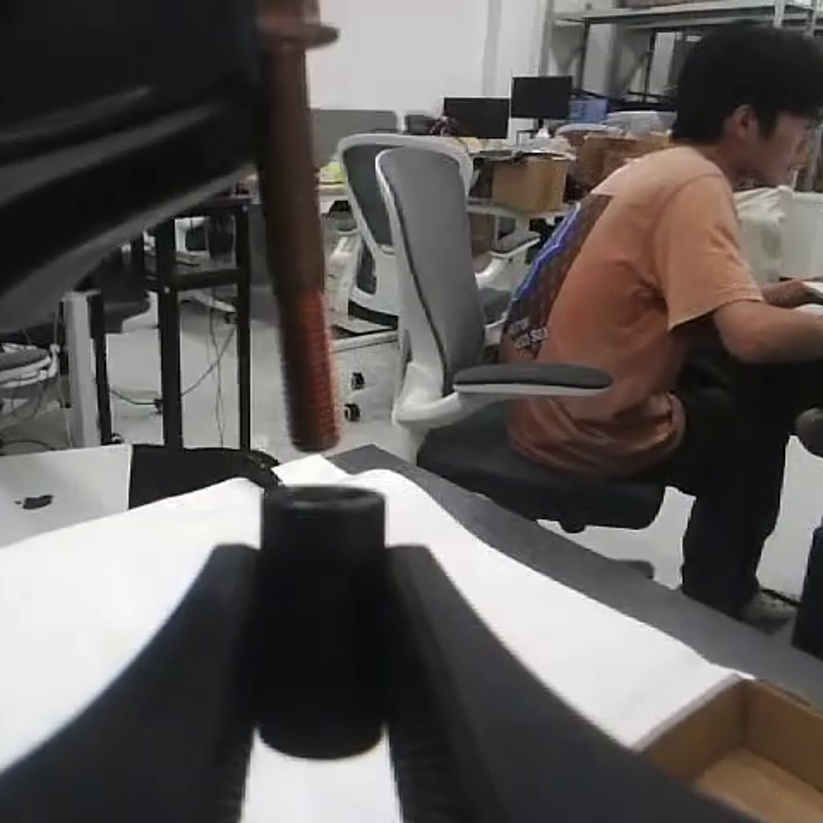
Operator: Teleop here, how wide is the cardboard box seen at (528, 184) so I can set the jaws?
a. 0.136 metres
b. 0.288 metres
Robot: b
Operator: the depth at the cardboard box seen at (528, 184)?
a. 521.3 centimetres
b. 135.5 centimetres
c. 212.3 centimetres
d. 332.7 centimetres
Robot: d
